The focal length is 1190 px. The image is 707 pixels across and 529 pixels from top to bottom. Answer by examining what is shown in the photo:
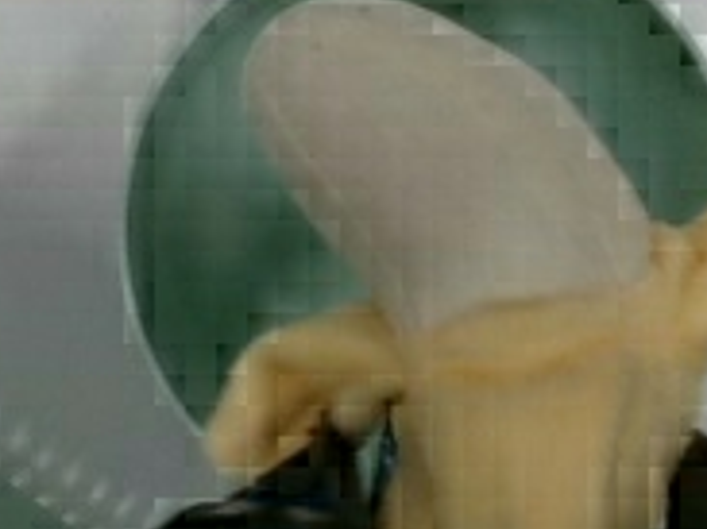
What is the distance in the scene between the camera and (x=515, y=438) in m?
0.145

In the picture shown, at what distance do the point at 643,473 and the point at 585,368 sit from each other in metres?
0.015

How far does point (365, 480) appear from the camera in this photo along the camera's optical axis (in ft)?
0.483

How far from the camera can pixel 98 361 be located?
11.97 inches

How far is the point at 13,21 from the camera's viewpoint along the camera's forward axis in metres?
0.311

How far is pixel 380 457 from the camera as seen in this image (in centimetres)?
15.4

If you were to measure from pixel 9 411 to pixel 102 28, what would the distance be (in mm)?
103

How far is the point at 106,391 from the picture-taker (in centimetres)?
30.4

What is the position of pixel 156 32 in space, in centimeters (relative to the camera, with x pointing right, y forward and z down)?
(-5.2, 31.0, -6.1)

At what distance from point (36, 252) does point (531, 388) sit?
0.624 feet

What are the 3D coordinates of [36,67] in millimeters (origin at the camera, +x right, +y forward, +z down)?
(-83, 310, -52)

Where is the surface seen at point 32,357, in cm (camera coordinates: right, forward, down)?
(-8.3, 30.3, 2.4)

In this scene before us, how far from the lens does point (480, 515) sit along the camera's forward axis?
0.472ft

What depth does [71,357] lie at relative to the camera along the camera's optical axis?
30.4 cm

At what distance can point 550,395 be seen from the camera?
0.481 feet

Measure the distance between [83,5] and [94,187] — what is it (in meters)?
0.049
